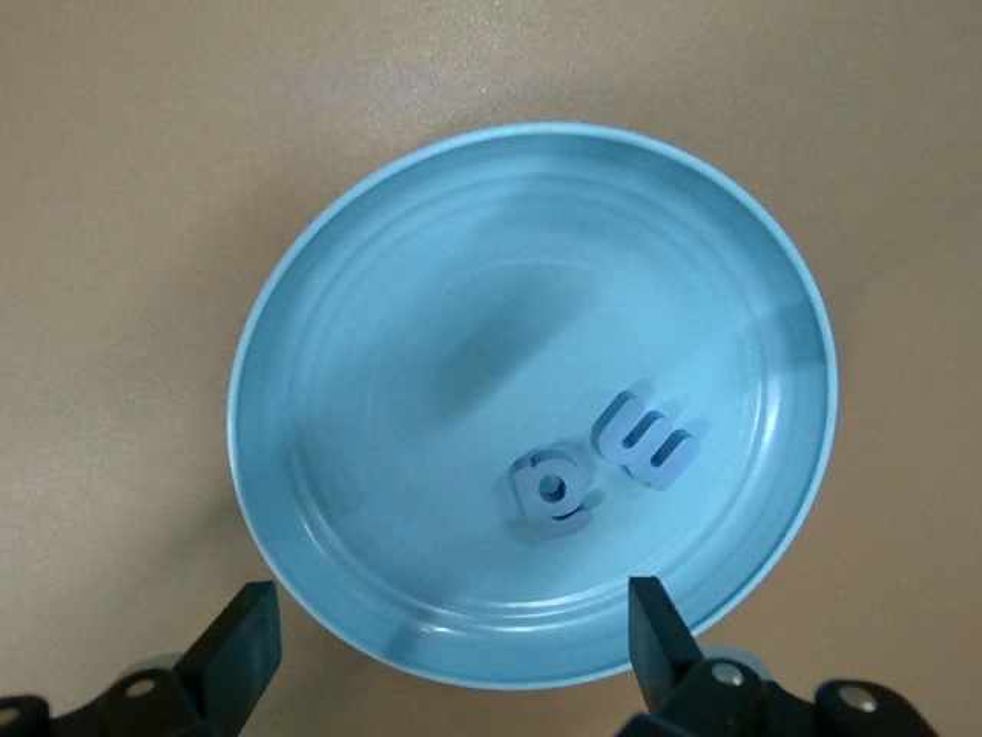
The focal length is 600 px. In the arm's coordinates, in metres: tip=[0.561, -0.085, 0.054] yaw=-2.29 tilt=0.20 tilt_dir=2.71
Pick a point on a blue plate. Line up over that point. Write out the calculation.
Blue plate: at (523, 280)
Where the gripper would land: (454, 488)
Offset right in the image ≈ 0.025 m
Offset up in the image ≈ 0.075 m
Image right, in the arm's axes = (cos(yaw), sin(yaw)) = (cos(-2.29), sin(-2.29)) = (-0.659, -0.752)
Image up, in the arm's axes = (-sin(yaw), cos(yaw)) = (0.752, -0.659)
Move = offset right · image right + offset up · image up = 0.025 · (-0.659, -0.752) + 0.075 · (0.752, -0.659) = (0.040, -0.068) m
New position = tip + move = (0.561, -0.085) + (0.040, -0.068) = (0.601, -0.153) m
Distance to move = √(0.040² + (-0.068)²) = 0.079 m
Lined up before moving (within 0.02 m)? 0.079 ≥ 0.02, so no
